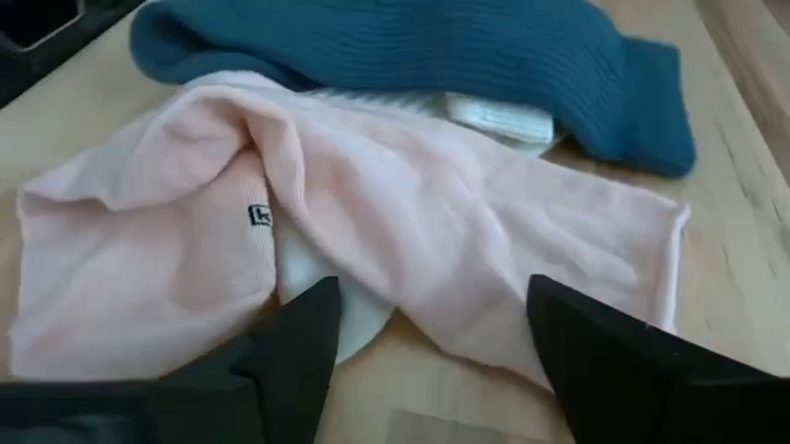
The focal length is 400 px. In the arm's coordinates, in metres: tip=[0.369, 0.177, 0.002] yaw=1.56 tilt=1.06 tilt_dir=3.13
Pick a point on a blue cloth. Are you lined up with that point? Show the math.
Blue cloth: at (407, 49)
Going straight down, the gripper lands at: (440, 291)
Gap right in the picture ≈ -0.008 m
Gap up in the picture ≈ 0.093 m
Picture right, in the arm's axes = (cos(yaw), sin(yaw)) = (cos(1.56), sin(1.56)) = (0.011, 1.000)
Picture up, in the arm's axes = (-sin(yaw), cos(yaw)) = (-1.000, 0.011)
Move = gap right × picture right + gap up × picture up = -0.008 × (0.011, 1.000) + 0.093 × (-1.000, 0.011) = (-0.093, -0.007) m
Goal = tip + move = (0.369, 0.177) + (-0.093, -0.007) = (0.276, 0.170) m
Distance to move = √((-0.093)² + (-0.007)²) = 0.093 m
Lined up (within 0.02 m)? 0.093 ≥ 0.02, so no
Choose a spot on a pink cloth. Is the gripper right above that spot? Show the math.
Pink cloth: at (495, 322)
Going straight down, the gripper lands at: (440, 291)
Gap right in the picture ≈ 0.015 m
Gap up in the picture ≈ -0.007 m
Picture right, in the arm's axes = (cos(yaw), sin(yaw)) = (cos(1.56), sin(1.56)) = (0.011, 1.000)
Picture up, in the arm's axes = (-sin(yaw), cos(yaw)) = (-1.000, 0.011)
Move = gap right × picture right + gap up × picture up = 0.015 × (0.011, 1.000) + (-0.007) × (-1.000, 0.011) = (0.007, 0.015) m
Goal = tip + move = (0.369, 0.177) + (0.007, 0.015) = (0.376, 0.192) m
Distance to move = √(0.007² + 0.015²) = 0.017 m
Lined up (within 0.02 m)? 0.017 < 0.02, so yes
